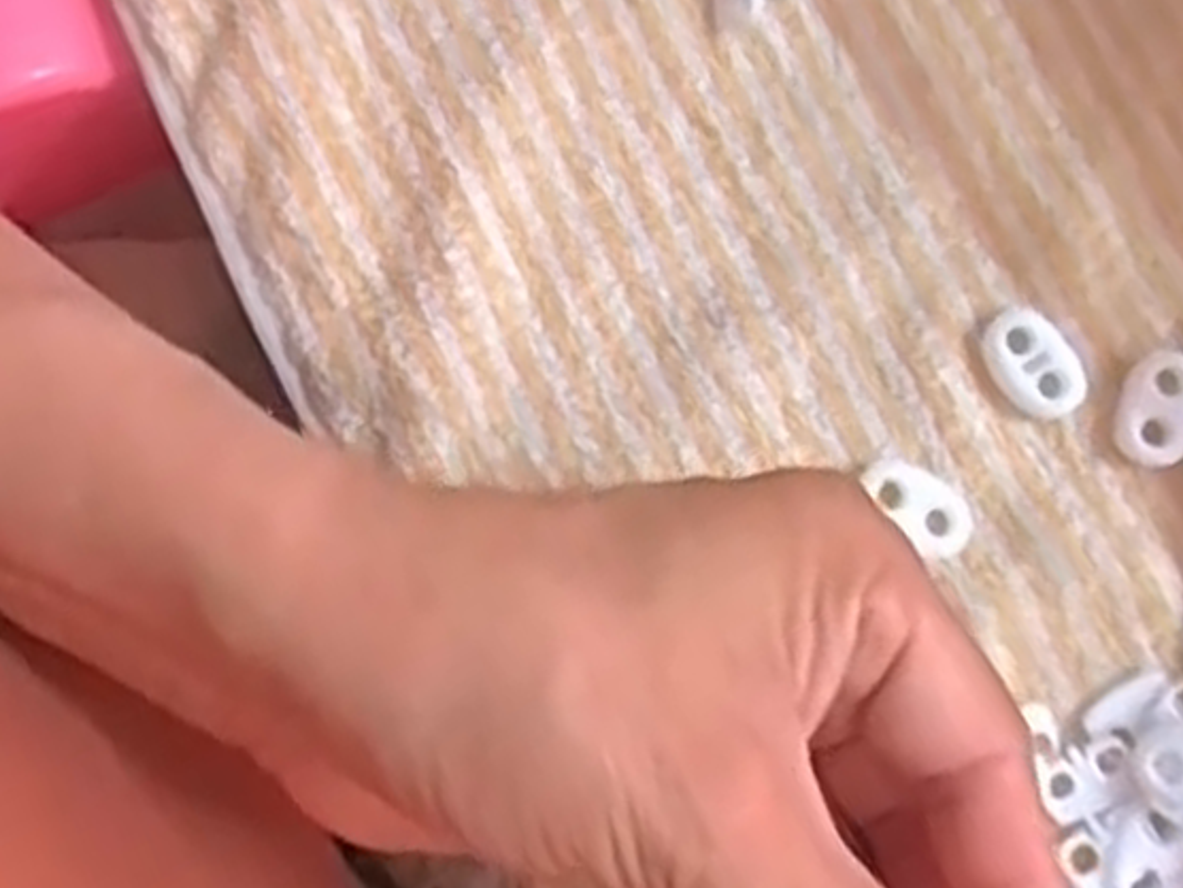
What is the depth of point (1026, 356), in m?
0.32
